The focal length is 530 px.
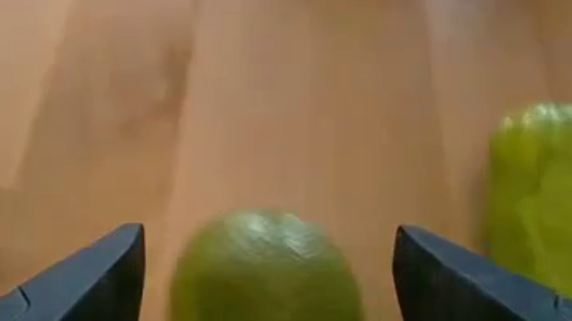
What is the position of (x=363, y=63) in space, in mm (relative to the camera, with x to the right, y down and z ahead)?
(28, -36, 201)

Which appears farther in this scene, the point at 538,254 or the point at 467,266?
the point at 538,254

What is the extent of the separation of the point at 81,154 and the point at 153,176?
24mm

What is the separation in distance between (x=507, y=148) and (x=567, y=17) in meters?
0.109

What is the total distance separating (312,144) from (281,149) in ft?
0.036

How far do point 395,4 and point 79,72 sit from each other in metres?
0.127

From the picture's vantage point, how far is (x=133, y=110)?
17.3 cm

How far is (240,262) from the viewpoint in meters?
0.118

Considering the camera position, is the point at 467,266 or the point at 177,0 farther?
the point at 177,0

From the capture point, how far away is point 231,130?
177 mm

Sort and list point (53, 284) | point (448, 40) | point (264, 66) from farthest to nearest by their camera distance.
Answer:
point (448, 40), point (264, 66), point (53, 284)

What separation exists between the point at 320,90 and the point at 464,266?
11.5 centimetres

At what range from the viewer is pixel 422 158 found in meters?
0.188

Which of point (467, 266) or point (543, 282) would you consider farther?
point (543, 282)

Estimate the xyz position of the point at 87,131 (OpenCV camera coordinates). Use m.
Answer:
(-0.064, -0.009, 0.166)

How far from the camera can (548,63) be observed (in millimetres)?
221

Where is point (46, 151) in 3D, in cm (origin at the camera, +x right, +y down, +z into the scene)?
(-7.5, -0.3, 16.0)

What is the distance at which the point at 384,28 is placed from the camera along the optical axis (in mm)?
212

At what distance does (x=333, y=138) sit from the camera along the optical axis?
0.604ft

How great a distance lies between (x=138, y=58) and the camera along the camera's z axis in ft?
0.598

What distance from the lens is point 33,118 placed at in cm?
16.4

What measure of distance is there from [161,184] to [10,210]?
0.045 meters

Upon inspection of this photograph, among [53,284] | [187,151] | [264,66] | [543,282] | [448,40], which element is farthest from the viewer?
[448,40]
